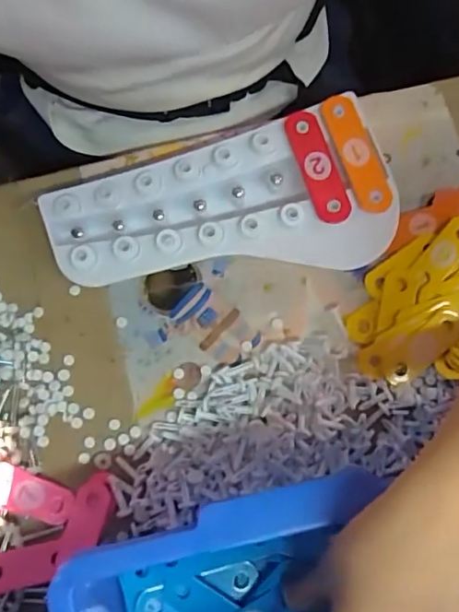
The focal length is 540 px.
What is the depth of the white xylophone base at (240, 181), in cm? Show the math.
Edges: (65, 276), (388, 167)
Actual size ≈ 23.4 cm
Apparent size = √((388 - 65)² + (276 - 167)²) = 341 px
Distance = focal length · actual size / apparent size = 540 · 23.4 / 341 = 37.1 cm
